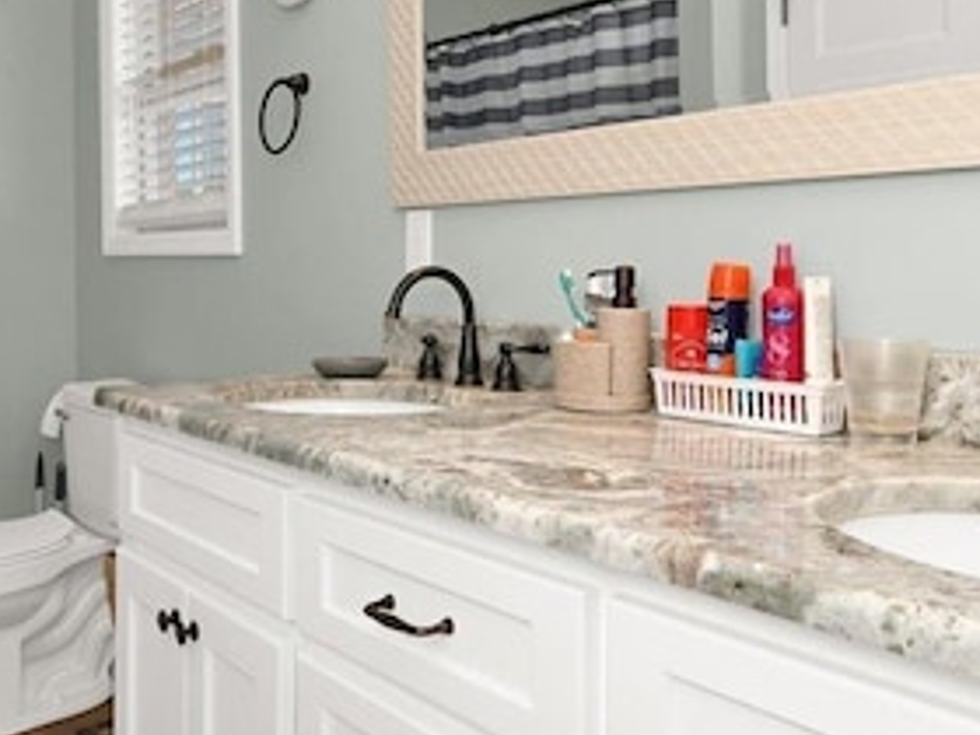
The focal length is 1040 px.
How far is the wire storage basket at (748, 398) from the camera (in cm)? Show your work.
Endpoints: (652, 396), (846, 411)
Actual span ≈ 23.8 cm
Span in pixels = √((846 − 652)² + (411 − 396)²) = 195 px
Depth = focal length × actual span / span in pixels = 1040 × 23.8 / 195 = 126.9 cm
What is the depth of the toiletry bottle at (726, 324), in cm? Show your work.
Endpoints: (729, 260), (729, 374)
Actual span ≈ 14.8 cm
Span in pixels = 374 − 260 = 114 px
Depth = focal length × actual span / span in pixels = 1040 × 14.8 / 114 = 135.0 cm
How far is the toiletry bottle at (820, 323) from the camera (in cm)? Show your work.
Endpoints: (819, 275), (821, 383)
Actual span ≈ 12.9 cm
Span in pixels = √((821 − 819)² + (383 − 275)²) = 108 px
Depth = focal length × actual span / span in pixels = 1040 × 12.9 / 108 = 124.2 cm
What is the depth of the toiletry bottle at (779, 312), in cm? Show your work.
Endpoints: (783, 242), (782, 381)
Actual span ≈ 16.9 cm
Span in pixels = √((783 − 782)² + (381 − 242)²) = 139 px
Depth = focal length × actual span / span in pixels = 1040 × 16.9 / 139 = 126.4 cm
